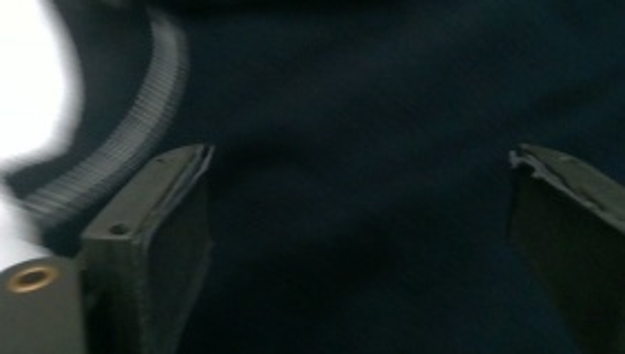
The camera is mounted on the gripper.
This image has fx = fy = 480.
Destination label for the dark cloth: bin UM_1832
Question: What depth would a depth sensor at the camera report for point (376, 133)?
Answer: ~7.2 inches.

Question: point (82, 34) further from lens than point (405, 257)
Return a boolean.
Answer: True

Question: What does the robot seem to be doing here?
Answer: It seems to be approaching some dark cloth with its gripper open, perhaps to grasp it.

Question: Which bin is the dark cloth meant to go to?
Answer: The dark cloth should go to bin UM_1832.

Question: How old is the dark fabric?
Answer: The photo can't show that.

Question: how far away is point (60, 113) from the camera in this shot
Answer: ~7.1 inches.

Question: What's the depth to the spot at (140, 116)?
Answer: ~7.1 inches.

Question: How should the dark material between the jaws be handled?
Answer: Pinch it gently and lift slowly so it doesn't snag or get pulled out of shape.

